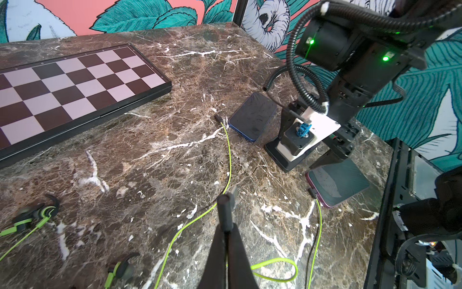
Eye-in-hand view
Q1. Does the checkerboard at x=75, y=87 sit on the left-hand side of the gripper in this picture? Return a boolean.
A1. True

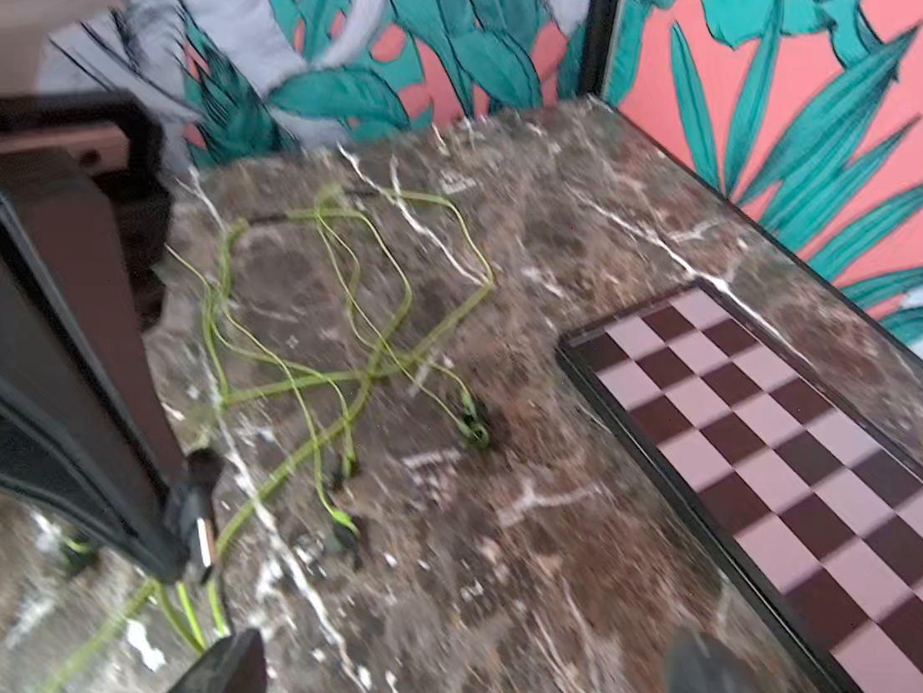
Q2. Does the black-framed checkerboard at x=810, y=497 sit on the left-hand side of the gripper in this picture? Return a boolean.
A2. False

